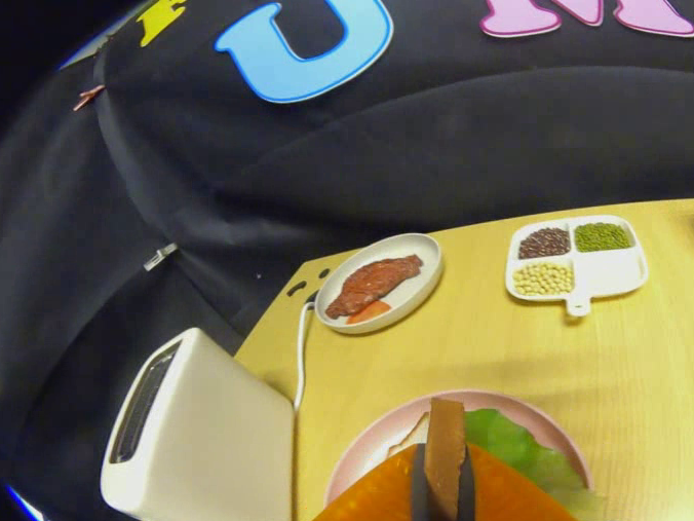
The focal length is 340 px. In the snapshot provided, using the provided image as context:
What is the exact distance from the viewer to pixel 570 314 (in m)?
0.25

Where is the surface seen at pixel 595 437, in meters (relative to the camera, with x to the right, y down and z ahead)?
(0.163, 0.136, 0.150)

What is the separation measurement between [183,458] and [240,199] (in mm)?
663

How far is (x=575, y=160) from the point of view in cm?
38.8

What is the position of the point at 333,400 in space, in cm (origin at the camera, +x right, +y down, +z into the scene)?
(-2.2, 16.7, 33.2)

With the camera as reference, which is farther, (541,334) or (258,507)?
(541,334)

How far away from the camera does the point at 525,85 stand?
14.10 inches

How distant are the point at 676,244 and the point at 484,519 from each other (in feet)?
1.24

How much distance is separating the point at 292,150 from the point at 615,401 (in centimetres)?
63.9

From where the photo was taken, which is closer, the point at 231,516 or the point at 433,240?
the point at 231,516

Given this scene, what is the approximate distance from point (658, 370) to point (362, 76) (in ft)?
1.84

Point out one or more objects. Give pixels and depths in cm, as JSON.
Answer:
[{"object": "pink plate", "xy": [537, 415], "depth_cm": 16.4}, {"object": "white toaster", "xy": [196, 438], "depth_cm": 19.8}]

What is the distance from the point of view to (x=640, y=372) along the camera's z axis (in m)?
0.17

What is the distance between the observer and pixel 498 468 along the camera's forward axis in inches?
3.70

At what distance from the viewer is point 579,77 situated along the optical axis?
0.31 meters

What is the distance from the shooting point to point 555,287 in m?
0.28

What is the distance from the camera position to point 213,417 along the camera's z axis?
0.744 ft

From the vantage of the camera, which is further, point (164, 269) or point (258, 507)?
point (164, 269)
